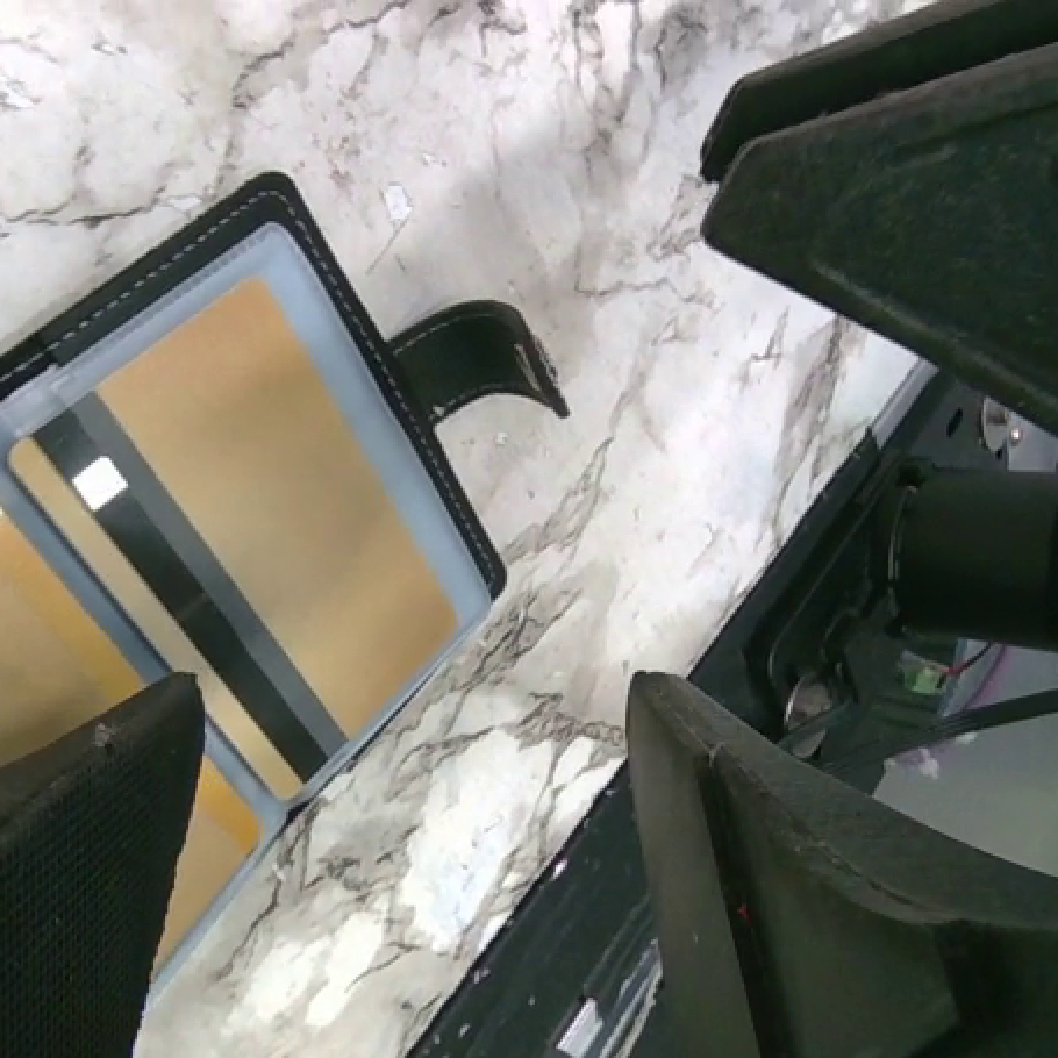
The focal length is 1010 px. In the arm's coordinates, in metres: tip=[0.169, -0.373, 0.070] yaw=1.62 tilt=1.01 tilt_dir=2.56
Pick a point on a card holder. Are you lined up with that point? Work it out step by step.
Card holder: pixel (168, 503)
Spot straight below the gripper: (236, 646)
Offset right in the picture ~ -0.014 m
Offset up in the picture ~ 0.027 m
Picture right, in the arm's axes = (cos(yaw), sin(yaw)) = (cos(1.62), sin(1.62)) = (-0.049, 0.999)
Picture up, in the arm's axes = (-sin(yaw), cos(yaw)) = (-0.999, -0.049)
Move = offset right * picture right + offset up * picture up = -0.014 * (-0.049, 0.999) + 0.027 * (-0.999, -0.049) = (-0.026, -0.015) m
Goal = tip + move = (0.169, -0.373) + (-0.026, -0.015) = (0.143, -0.388) m
Length of the move = sqrt((-0.026)**2 + (-0.015)**2) = 0.030 m
Lined up (within 0.02 m)? 0.030 >= 0.02, so no
